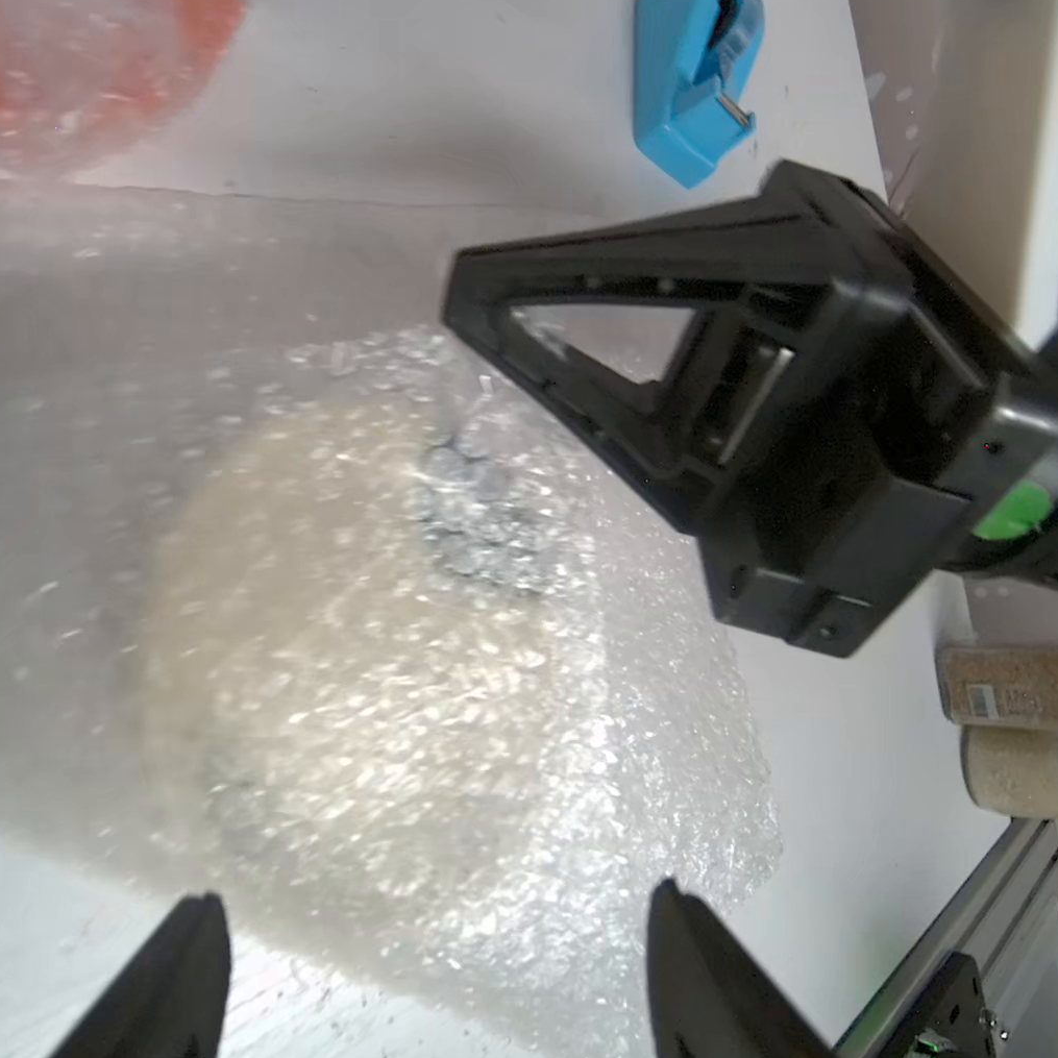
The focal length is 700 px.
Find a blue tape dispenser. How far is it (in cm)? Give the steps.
Position in the image: (699, 11)
Opposite edges: (635, 62), (753, 64)
Apparent span = sqrt((753 - 635)^2 + (64 - 62)^2) = 118 px
Real span: about 6.0 cm
Depth = focal length * real span / apparent span = 700 * 6.0 / 118 = 35.6 cm
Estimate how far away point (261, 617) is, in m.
0.209
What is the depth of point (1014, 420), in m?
0.124
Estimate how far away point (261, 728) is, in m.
0.205
